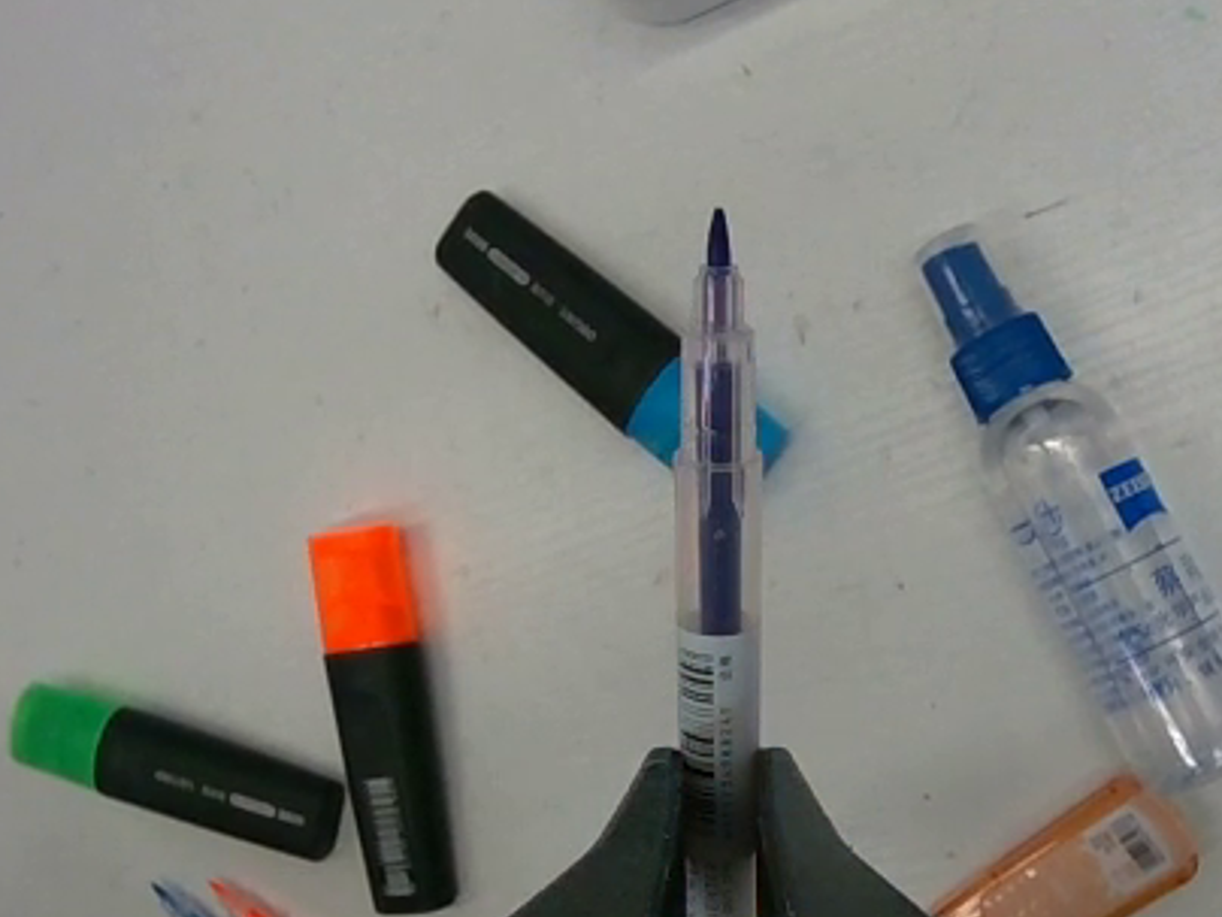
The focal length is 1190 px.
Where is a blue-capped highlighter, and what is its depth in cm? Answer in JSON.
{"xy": [567, 328], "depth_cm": 29.3}
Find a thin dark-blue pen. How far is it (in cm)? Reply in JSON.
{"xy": [715, 522], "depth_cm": 13.3}
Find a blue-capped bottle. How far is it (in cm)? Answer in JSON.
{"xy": [1108, 555], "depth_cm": 24.8}
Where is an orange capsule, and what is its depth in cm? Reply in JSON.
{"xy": [1069, 876], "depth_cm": 26.9}
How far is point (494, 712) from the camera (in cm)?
32.0
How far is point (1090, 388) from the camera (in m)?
0.257
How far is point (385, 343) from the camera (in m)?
0.323
